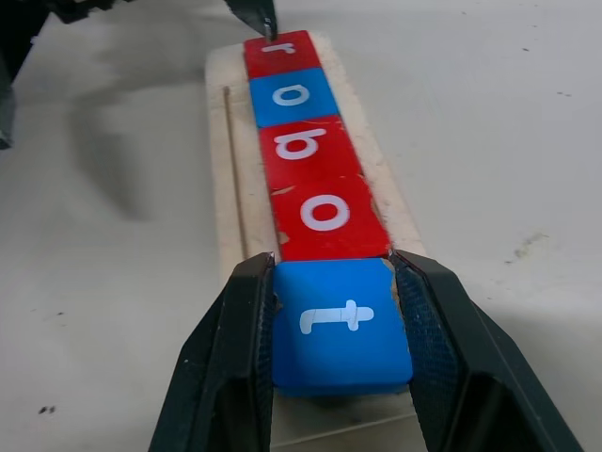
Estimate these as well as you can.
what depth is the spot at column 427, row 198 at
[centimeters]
The spot at column 427, row 198 sits about 13.1 cm away.

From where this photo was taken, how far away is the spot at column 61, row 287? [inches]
It's roughly 4.7 in from the lens.

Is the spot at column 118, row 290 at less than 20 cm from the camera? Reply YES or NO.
YES

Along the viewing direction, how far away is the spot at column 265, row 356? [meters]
About 0.071 m from the camera.

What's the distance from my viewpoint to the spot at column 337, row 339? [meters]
The camera is 0.082 m from the spot at column 337, row 339.

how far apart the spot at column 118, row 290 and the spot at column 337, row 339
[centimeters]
About 7.4 cm, straight-line.

